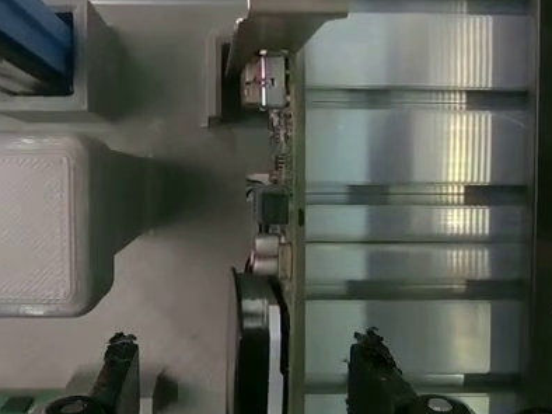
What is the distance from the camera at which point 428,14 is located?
0.232 m

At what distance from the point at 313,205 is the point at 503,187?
0.080 meters

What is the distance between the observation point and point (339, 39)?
229mm

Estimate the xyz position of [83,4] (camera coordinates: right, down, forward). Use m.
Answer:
(-0.064, -0.067, 0.174)

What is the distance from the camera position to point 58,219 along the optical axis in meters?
0.079

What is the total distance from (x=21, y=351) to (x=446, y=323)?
176 millimetres

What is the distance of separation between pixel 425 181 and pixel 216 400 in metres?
0.125

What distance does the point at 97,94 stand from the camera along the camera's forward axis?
187mm

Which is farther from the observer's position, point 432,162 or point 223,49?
point 432,162

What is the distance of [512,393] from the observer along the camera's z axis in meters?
0.244

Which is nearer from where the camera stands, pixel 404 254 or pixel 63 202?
pixel 63 202

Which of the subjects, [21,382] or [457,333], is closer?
[21,382]

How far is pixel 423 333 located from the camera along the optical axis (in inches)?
9.44

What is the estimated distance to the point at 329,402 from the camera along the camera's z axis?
0.238 m

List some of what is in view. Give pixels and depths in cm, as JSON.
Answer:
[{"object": "gpu", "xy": [258, 404], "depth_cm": 15.1}]

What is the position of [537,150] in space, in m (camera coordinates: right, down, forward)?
(0.101, -0.022, 0.222)

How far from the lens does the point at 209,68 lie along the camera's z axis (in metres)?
0.180

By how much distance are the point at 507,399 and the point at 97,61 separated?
0.705 ft
